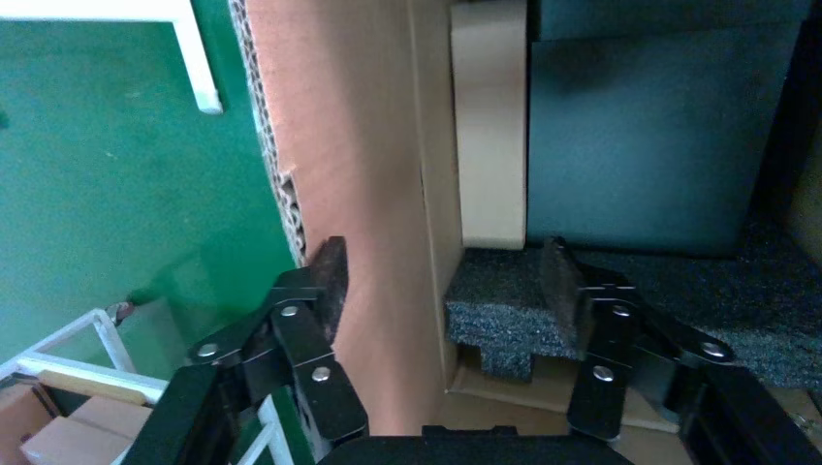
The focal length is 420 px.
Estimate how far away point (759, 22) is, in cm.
25.2
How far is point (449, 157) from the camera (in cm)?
32.0
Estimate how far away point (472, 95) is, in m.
0.313
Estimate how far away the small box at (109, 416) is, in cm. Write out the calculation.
Actual size ≈ 7.4 cm
Edges: (105, 429), (114, 400)
Apparent size = sqrt((114 - 105)^2 + (429 - 400)^2) = 30 px
Distance = focal length * actual size / apparent size = 420 * 7.4 / 30 = 103.6 cm
